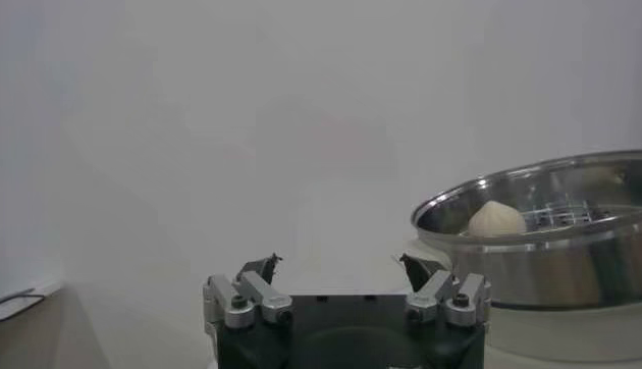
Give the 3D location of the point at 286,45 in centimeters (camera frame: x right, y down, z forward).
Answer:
(-6.5, -26.4, 63.5)

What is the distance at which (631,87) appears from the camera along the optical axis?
27.60 inches

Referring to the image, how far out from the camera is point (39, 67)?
598 millimetres

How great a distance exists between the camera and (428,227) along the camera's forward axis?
44.5 centimetres

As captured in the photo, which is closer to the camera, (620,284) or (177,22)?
(620,284)

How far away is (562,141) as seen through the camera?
2.313 ft

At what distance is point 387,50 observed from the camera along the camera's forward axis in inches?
25.72

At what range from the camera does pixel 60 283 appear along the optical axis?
0.644 m

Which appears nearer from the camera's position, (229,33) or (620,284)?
(620,284)

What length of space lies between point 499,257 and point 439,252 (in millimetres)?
61

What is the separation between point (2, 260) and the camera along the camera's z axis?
2.067 ft

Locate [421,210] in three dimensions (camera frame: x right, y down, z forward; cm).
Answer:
(13.8, 3.6, 46.1)

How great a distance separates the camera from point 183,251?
662mm

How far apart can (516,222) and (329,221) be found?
34.5 centimetres

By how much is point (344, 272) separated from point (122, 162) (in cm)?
48.8

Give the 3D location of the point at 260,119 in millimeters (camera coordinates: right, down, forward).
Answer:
(-117, -125, 647)

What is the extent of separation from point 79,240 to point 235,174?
1.059 ft

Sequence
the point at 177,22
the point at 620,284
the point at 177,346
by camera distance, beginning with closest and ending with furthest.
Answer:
the point at 620,284 → the point at 177,22 → the point at 177,346

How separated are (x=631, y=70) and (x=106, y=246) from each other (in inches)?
44.47

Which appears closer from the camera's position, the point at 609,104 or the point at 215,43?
the point at 215,43

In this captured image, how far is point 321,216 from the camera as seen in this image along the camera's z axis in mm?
683

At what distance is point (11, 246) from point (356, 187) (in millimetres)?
666

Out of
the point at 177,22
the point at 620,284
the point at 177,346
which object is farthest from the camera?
the point at 177,346
